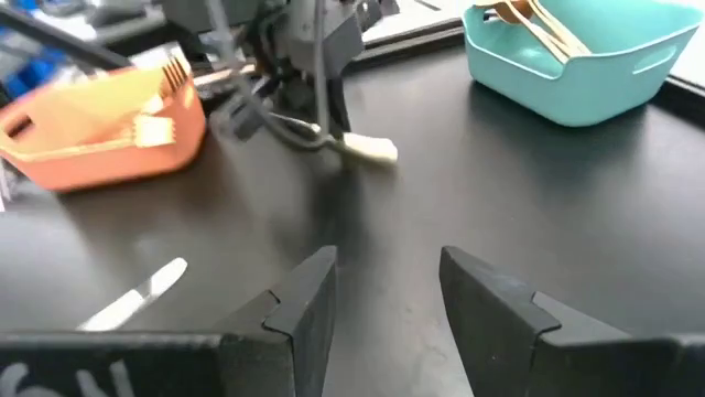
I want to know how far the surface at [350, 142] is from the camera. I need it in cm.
It's about 38.1 cm away.

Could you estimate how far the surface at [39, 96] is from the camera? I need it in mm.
426 mm, roughly.

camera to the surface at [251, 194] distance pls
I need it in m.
Maybe 0.360 m.

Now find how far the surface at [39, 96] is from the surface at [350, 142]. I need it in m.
Somewhere around 0.385 m.

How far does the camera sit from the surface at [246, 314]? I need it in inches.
It's about 2.5 in away.

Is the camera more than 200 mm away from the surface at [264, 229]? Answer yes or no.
Yes.

